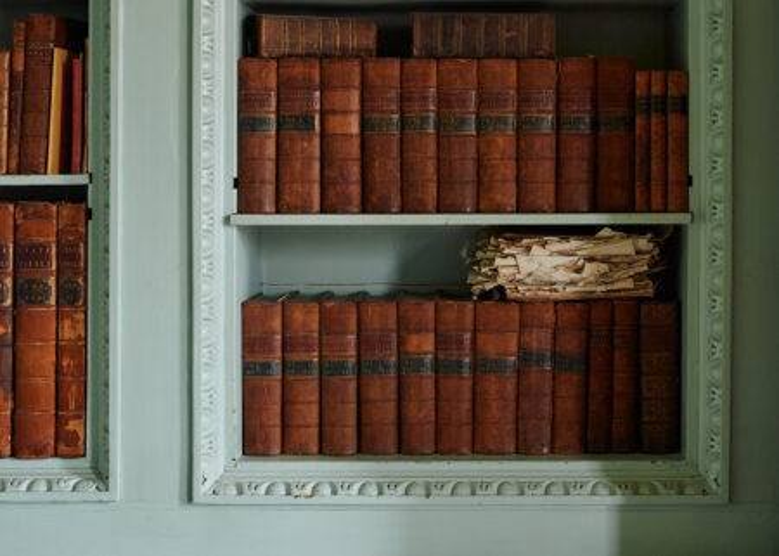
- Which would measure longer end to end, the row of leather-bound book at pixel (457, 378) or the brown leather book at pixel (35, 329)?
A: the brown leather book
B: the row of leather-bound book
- B
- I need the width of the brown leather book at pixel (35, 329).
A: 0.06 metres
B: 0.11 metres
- A
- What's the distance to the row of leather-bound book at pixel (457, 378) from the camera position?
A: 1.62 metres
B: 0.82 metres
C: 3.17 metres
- A
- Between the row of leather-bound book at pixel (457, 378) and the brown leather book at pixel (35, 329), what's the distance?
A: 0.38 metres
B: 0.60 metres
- B
